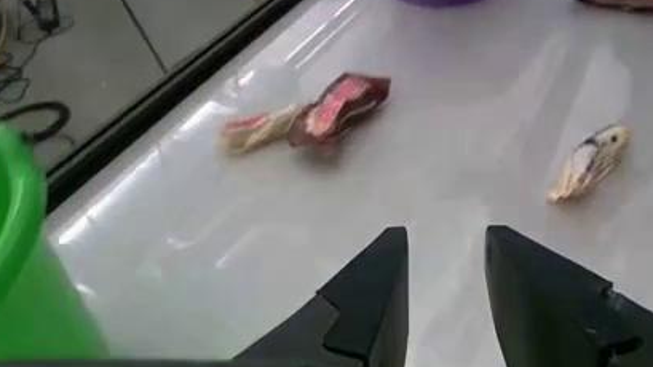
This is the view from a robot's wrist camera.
[request] what depth is pixel <168, 337> at
[reply] Somewhere near 30.5 centimetres.
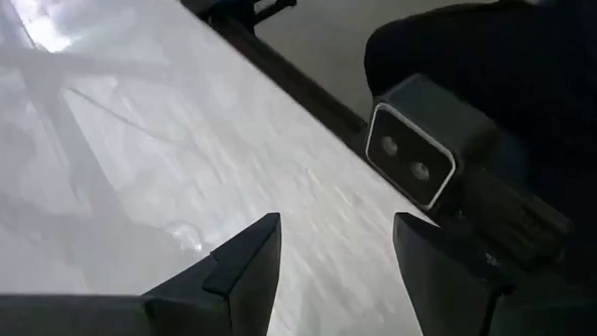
[request] what depth is pixel <26, 52> at
[reply] Somewhere near 27.2 centimetres.
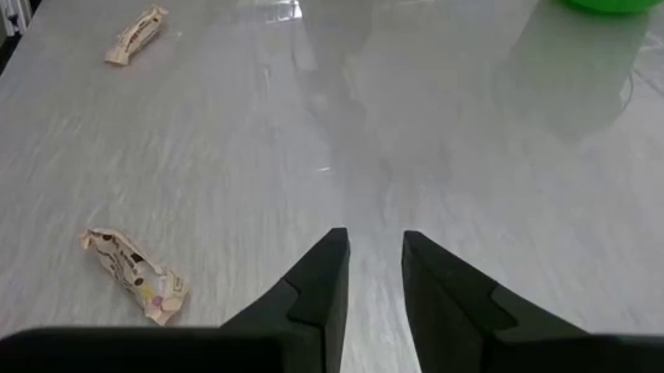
[request] what depth is pixel <599, 95> at
[reply] Somewhere near 32.4 centimetres.
